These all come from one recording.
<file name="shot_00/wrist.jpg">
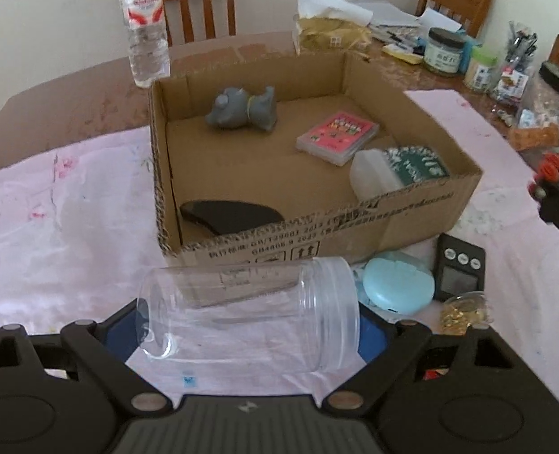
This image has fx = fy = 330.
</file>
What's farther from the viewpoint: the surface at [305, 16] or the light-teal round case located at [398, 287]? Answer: The surface at [305, 16], it's more distant.
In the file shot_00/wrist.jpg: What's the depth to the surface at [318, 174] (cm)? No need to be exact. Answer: About 31 cm.
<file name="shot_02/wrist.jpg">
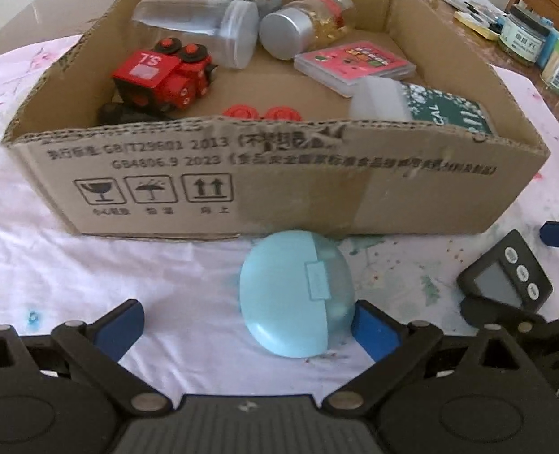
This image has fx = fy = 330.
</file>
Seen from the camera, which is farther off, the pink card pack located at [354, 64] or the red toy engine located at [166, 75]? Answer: That would be the pink card pack.
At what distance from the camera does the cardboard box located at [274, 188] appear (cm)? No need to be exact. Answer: The depth is 13 cm.
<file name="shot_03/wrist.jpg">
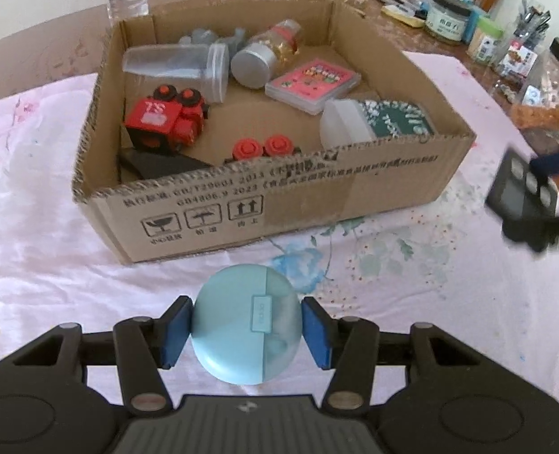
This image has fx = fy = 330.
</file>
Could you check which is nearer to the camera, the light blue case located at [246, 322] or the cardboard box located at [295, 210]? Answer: The light blue case, by the look of it.
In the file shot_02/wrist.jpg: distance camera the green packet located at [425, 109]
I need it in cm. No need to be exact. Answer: 15 cm, roughly.
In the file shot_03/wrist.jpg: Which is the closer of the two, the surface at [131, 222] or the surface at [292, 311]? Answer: The nearer one is the surface at [292, 311].
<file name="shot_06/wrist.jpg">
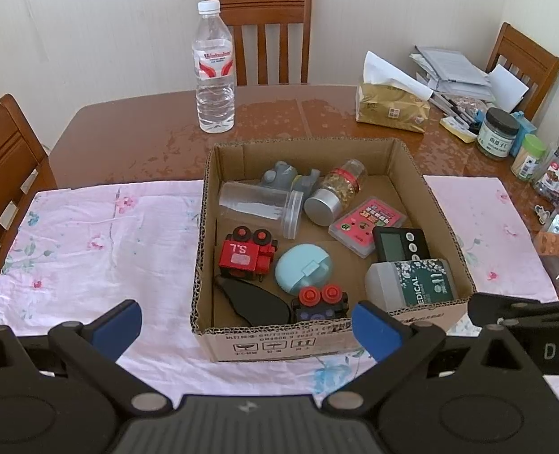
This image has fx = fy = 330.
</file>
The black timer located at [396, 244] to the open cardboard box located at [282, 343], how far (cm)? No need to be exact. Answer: 17 cm
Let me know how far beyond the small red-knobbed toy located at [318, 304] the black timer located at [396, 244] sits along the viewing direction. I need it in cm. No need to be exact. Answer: Approximately 5 cm.
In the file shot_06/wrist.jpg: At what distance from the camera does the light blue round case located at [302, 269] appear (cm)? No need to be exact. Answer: Around 32 cm.
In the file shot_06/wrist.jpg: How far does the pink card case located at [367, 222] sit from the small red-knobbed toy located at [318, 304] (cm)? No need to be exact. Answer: Best guess: 13 cm.
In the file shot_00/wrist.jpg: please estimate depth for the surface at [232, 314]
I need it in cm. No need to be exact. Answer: I'd estimate 13 cm.
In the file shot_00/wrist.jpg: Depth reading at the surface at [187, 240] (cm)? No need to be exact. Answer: Looks like 26 cm.
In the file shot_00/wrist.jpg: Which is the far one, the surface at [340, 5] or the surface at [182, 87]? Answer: It's the surface at [340, 5].
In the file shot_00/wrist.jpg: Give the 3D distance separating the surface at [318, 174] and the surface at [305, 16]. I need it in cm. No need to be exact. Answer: I'd say 37 cm.
